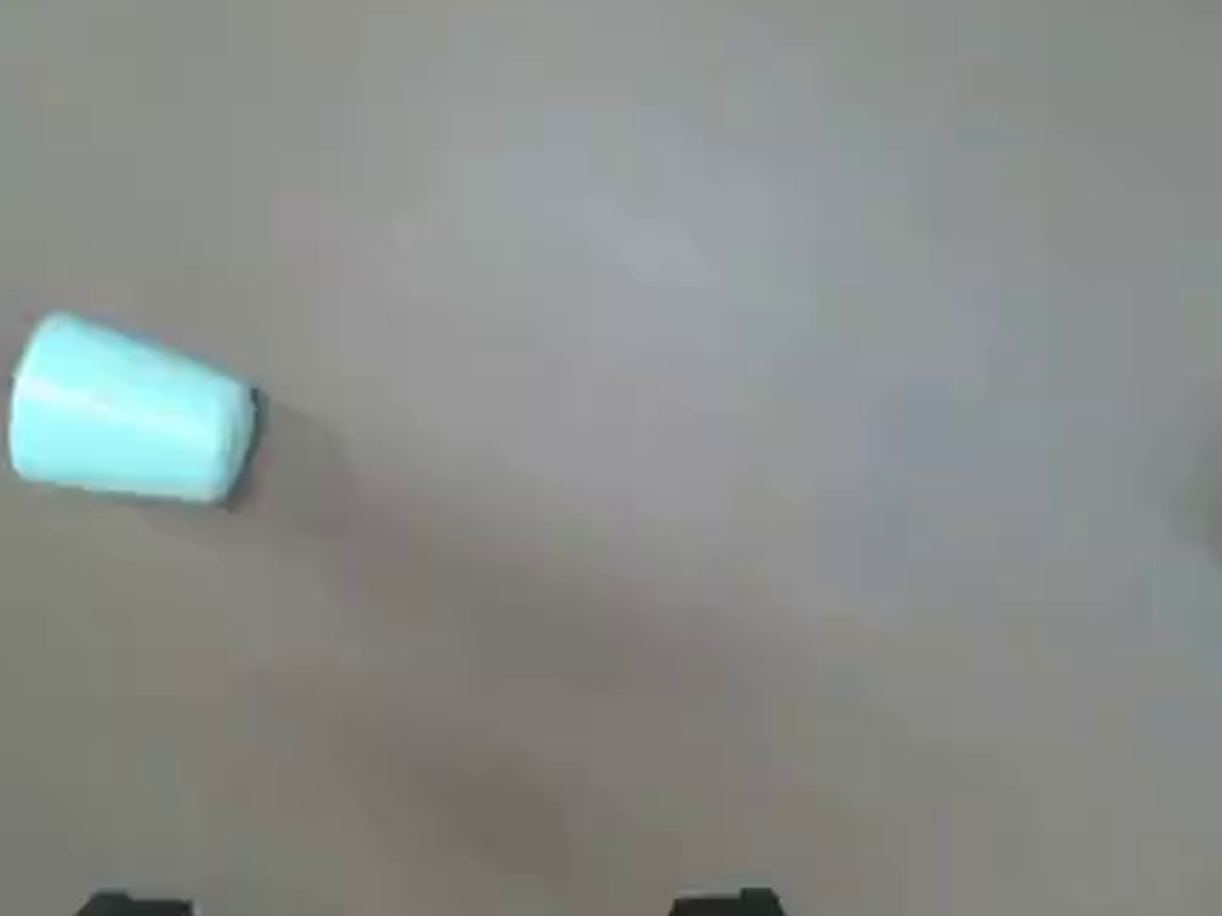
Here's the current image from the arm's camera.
1. Across, is the green cup at pixel x=131, y=412 bigger than 5 cm?
Yes.
2. how long is the green cup at pixel x=131, y=412 actually, not in the image
(in cm) Tell me briefly.
I make the green cup at pixel x=131, y=412 about 10 cm.
